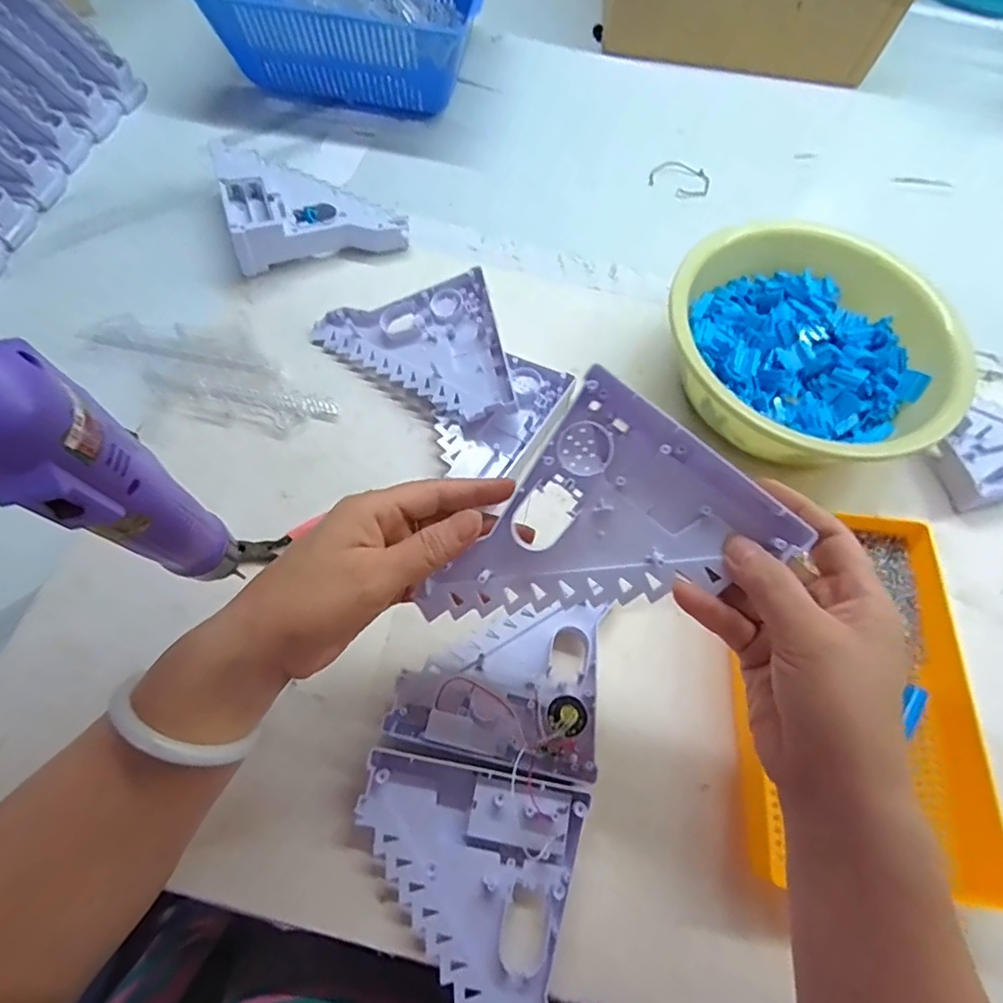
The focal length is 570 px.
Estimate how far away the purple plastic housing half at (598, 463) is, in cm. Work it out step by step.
Edge pixels: (614, 376), (425, 616)
Physical size: about 15.9 cm
Apparent size = sqrt((614 - 425)^2 + (616 - 376)^2) = 305 px
Depth = focal length * physical size / apparent size = 570 * 15.9 / 305 = 29.7 cm
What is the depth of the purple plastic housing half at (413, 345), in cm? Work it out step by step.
Edge pixels: (312, 342), (487, 289)
Physical size: about 15.4 cm
Apparent size = sqrt((487 - 312)^2 + (342 - 289)^2) = 183 px
Depth = focal length * physical size / apparent size = 570 * 15.4 / 183 = 48.0 cm
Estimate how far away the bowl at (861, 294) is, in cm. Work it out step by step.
Edge pixels: (674, 344), (971, 344)
Physical size: about 25.5 cm
Apparent size = 971 - 674 = 297 px
Depth = focal length * physical size / apparent size = 570 * 25.5 / 297 = 48.9 cm
